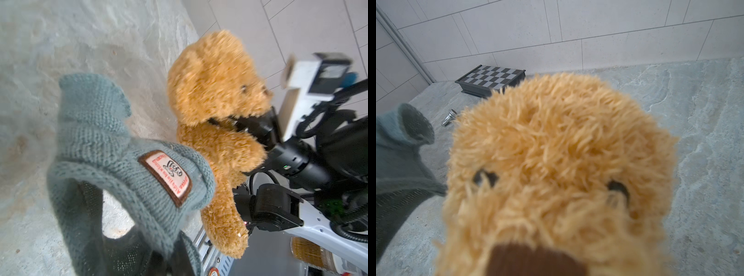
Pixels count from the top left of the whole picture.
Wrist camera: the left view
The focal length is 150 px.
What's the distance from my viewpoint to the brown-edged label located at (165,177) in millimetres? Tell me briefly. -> Estimated at 83 mm.
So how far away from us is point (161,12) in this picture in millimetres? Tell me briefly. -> 443 mm, roughly.
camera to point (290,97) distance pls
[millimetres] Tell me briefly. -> Estimated at 195 mm.
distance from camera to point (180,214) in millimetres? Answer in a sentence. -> It's 79 mm away.
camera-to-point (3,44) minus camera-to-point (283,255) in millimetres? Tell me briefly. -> -390 mm, approximately.
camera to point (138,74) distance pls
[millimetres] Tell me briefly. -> 340 mm.
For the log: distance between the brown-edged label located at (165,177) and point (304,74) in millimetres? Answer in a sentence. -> I get 174 mm.
